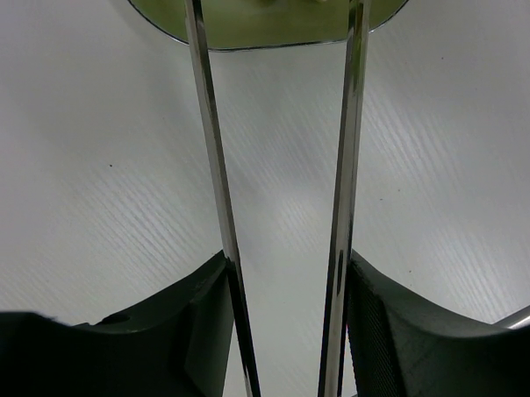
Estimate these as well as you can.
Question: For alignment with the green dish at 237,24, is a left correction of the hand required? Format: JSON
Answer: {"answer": true}

